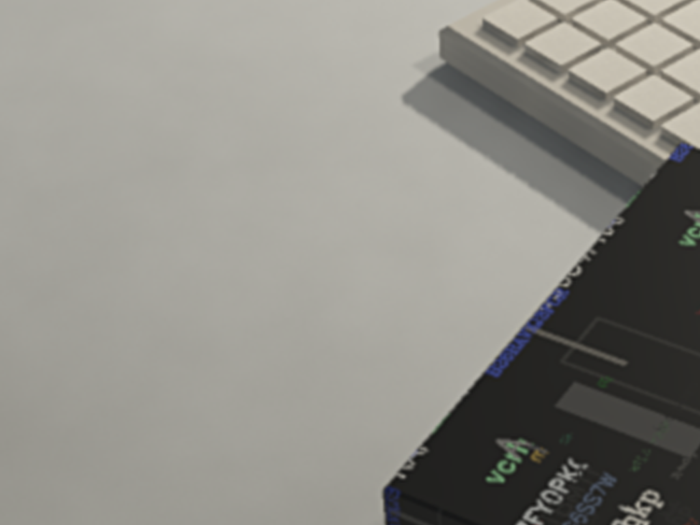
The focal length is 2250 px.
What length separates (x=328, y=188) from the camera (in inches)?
25.24

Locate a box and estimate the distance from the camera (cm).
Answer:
(658,491), 43.2 cm

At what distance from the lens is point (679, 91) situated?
63.7 cm

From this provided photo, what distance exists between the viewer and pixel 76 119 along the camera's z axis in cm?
67.6

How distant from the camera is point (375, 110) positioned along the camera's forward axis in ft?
2.194

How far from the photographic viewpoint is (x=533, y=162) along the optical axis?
644 millimetres

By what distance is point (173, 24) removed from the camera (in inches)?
28.03
